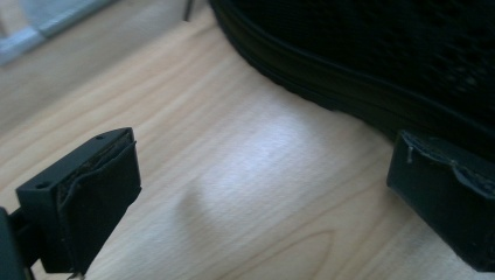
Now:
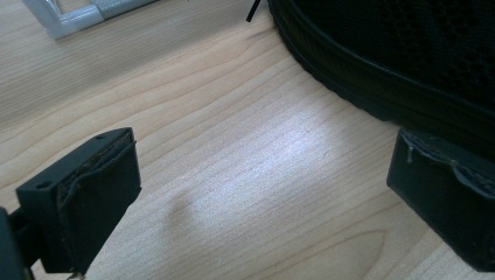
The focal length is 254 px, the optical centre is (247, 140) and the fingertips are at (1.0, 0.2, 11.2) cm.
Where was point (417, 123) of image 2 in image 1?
[363, 110]
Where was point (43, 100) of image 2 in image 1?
out of view
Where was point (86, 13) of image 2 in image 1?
[26, 37]
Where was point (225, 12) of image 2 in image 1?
[168, 13]
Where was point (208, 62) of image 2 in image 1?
[151, 70]
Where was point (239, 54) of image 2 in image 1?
[183, 57]
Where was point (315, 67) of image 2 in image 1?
[258, 62]
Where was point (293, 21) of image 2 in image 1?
[229, 16]
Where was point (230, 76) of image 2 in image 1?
[174, 82]
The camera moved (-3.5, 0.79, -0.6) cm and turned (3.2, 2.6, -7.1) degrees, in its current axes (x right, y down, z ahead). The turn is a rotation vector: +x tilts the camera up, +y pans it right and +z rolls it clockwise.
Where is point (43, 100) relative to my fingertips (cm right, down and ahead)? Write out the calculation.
Match in image 1: out of view, so can't triangulate
Estimated depth ≈ 14.7 cm
Right of the camera = (x - centre x) * depth / focal length = (43 - 247) * 14.7 / 254 = -11.8 cm
Down from the camera = (y - centre y) * depth / focal length = (100 - 140) * 14.7 / 254 = -2.3 cm
From the fingertips = (right, down, depth) - fingertips = (-11.8, -2.3, 14.7) - (1.0, 0.2, 11.2) = (-12.8, -2.5, 3.5) cm
Would closing now pinch that exact spot? no
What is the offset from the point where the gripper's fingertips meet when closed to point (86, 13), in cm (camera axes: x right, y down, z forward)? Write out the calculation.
Match in image 1: (26, 37)
Lens distortion: small
Without the rotation = (26, 37) rotated by (-3.2, -2.6, 7.1) degrees = (25, 22)
Parallax in x = 25 - 86 = -61 px
Pixels from centre = 25 - 247 = -222 px
Depth = (focal length * move right - pixels from centre * move ahead) / parallax = (254 * (-3.5) - (-222) * (-0.6)) / (-61) = (-889 - 133.2) / (-61) = -1022.2 / (-61) = 16.8 cm
Right of the camera = (x - centre x) * depth / focal length = (86 - 247) * 16.8 / 254 = -10.6 cm
Down from the camera = (y - centre y) * depth / focal length = (13 - 140) * 16.8 / 254 = -8.4 cm
From the fingertips = (right, down, depth) - fingertips = (-10.6, -8.4, 16.8) - (1.0, 0.2, 11.2) = (-11.6, -8.6, 5.6) cm
Would closing now pinch that exact spot? no
